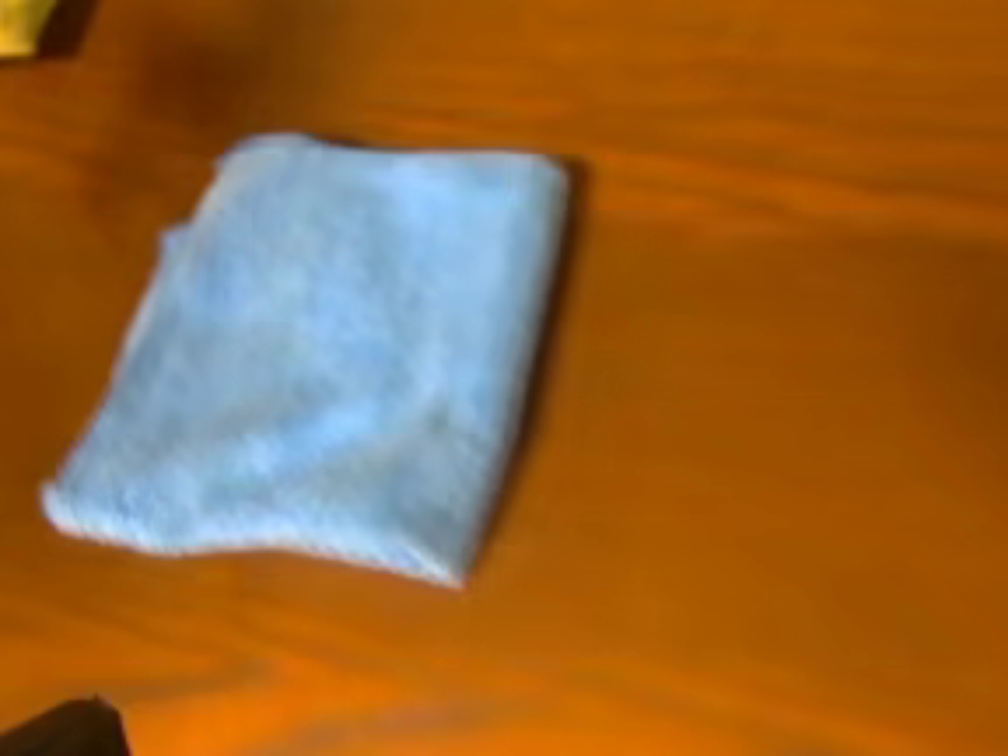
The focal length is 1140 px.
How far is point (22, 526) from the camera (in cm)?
41.5
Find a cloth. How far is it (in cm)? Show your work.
Position in the image: (302, 428)
Edges: (262, 547), (351, 148)
Apparent span = sqrt((351 - 262)**2 + (547 - 148)**2) = 409 px
True span ~ 15.2 cm
Distance = focal length * true span / apparent span = 1140 * 15.2 / 409 = 42.4 cm
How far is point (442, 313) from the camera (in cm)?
40.2
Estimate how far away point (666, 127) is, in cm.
44.2
